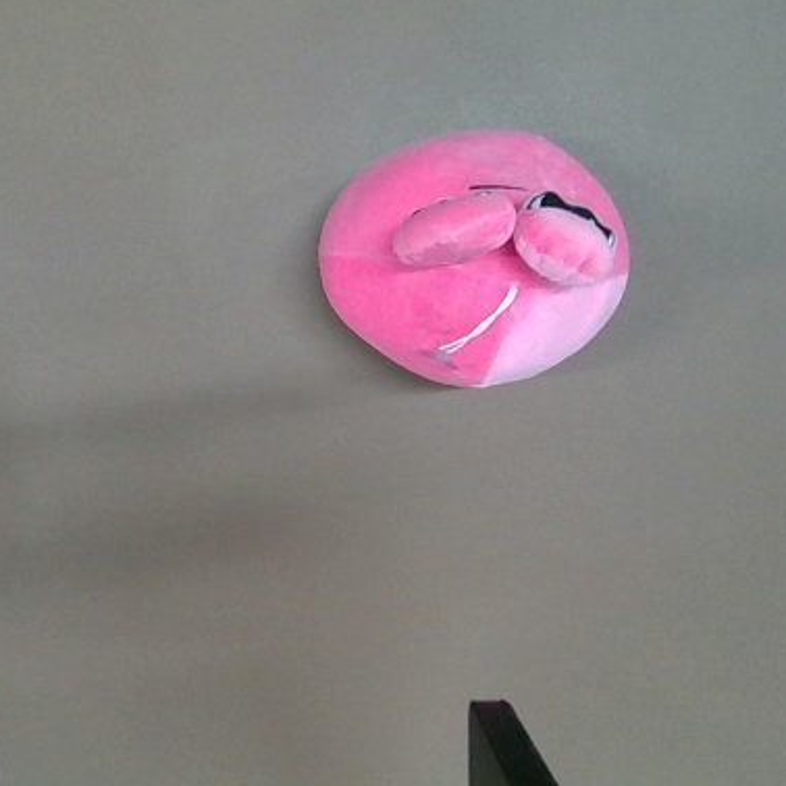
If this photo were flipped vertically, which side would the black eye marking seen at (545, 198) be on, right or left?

Right.

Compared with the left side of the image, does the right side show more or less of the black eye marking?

More.

